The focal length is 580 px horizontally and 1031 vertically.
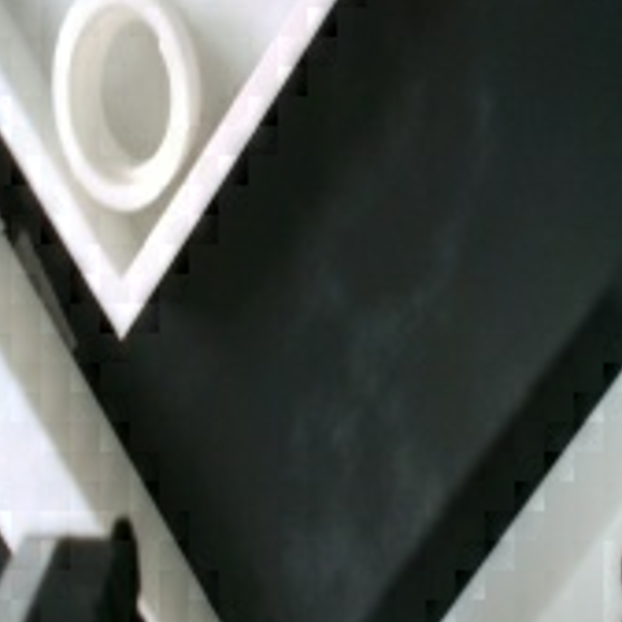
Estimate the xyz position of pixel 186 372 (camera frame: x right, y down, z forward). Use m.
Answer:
(-0.040, 0.011, 0.191)

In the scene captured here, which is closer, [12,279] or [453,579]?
[12,279]

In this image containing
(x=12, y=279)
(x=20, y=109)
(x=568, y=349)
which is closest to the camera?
(x=20, y=109)

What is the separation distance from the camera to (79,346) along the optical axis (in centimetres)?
18.7

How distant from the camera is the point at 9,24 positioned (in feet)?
0.54

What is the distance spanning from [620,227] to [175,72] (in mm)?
148

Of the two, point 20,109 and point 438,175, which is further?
point 438,175

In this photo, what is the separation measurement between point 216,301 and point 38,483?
0.06m

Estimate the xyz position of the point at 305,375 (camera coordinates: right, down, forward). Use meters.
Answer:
(-0.002, 0.012, 0.194)

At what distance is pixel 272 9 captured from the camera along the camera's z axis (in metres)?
0.17

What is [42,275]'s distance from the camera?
0.602 ft

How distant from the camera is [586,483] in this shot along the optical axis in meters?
0.19

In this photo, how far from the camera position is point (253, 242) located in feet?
0.61

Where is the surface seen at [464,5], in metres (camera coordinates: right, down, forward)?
(0.048, -0.054, 0.180)

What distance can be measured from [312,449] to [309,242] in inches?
1.57

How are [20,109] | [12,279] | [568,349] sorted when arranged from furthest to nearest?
[568,349]
[12,279]
[20,109]

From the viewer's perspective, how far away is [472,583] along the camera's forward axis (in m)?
0.20

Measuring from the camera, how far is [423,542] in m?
0.20

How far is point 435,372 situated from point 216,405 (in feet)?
0.24

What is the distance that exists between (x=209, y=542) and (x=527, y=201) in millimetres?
124

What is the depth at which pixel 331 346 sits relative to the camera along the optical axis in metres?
0.19

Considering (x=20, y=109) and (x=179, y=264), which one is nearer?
(x=20, y=109)

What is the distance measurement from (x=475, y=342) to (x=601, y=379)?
1.85 inches
